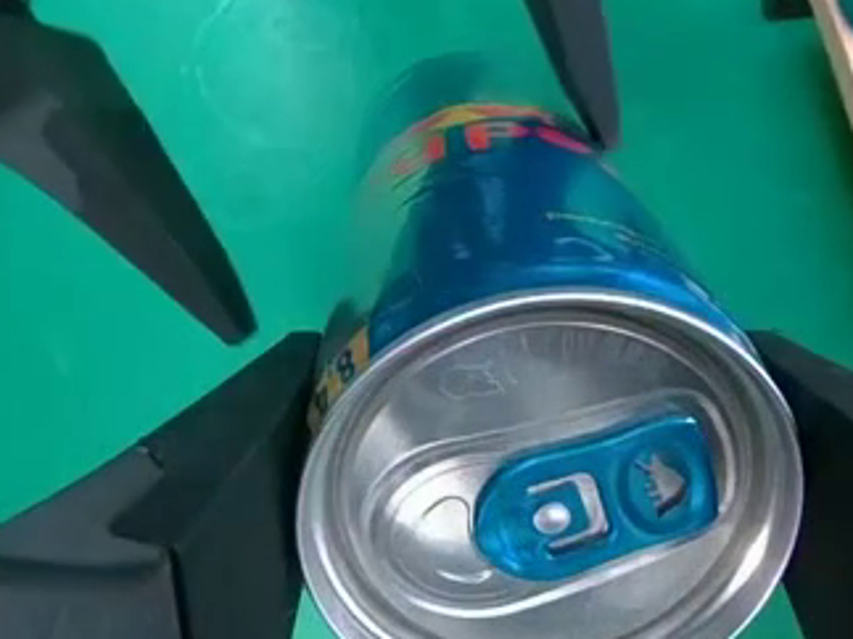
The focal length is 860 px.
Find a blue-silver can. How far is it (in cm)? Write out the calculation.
Position in the image: (555, 479)
Edge pixels: (334, 352), (798, 453)
Apparent size = √((798 - 334)² + (453 - 352)²) = 475 px
Real size ≈ 4.9 cm
Distance = focal length × real size / apparent size = 860 × 4.9 / 475 = 8.9 cm
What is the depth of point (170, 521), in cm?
6.2
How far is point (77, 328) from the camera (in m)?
0.306
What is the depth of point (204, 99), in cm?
33.9
